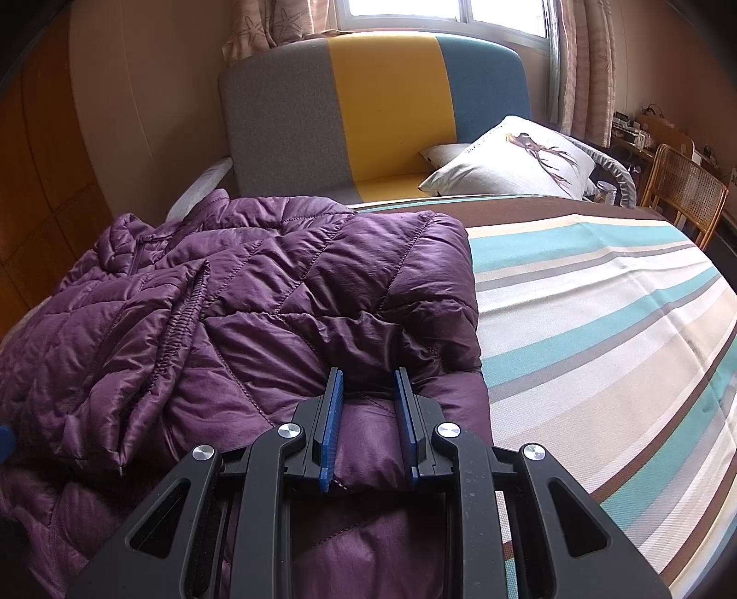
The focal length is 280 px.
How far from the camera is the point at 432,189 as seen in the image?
1.780ft

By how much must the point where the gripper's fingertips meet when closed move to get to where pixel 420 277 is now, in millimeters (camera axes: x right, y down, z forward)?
(21, -51, 0)

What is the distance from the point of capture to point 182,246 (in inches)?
7.77

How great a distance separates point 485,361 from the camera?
0.468 feet

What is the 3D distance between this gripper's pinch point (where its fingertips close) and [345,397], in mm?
18

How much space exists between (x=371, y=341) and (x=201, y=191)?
25.20 inches

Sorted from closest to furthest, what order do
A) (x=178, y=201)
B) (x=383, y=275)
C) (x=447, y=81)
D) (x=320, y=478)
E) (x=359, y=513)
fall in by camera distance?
(x=320, y=478) → (x=359, y=513) → (x=383, y=275) → (x=178, y=201) → (x=447, y=81)

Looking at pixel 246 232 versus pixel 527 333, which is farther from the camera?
pixel 246 232

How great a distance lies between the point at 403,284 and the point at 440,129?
0.92 metres

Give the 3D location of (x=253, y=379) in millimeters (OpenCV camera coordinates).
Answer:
(-51, 31, 113)

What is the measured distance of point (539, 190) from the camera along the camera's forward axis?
0.46 m

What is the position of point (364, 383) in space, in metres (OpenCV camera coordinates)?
(-0.003, 0.031, 0.117)

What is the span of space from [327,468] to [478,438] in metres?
0.04

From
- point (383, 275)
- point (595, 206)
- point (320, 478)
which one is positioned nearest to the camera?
point (320, 478)

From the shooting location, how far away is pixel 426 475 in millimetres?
64

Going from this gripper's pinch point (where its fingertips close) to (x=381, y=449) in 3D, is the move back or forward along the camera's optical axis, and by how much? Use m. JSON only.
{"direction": "back", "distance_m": 0.036}

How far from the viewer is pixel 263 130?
72.5 cm

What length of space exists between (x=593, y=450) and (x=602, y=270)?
0.526 feet

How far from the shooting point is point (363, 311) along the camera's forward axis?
0.13 metres

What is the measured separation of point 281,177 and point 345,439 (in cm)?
90.4

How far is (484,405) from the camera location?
0.349ft

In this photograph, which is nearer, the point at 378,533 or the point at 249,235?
the point at 378,533

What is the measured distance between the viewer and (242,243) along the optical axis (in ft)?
0.56

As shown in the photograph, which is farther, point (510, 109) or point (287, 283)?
point (510, 109)

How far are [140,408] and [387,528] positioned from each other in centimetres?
11.4

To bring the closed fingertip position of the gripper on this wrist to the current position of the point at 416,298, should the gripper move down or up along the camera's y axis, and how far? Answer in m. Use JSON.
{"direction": "up", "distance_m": 0.041}

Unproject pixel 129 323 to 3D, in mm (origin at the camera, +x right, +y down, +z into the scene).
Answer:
(-126, 8, 108)
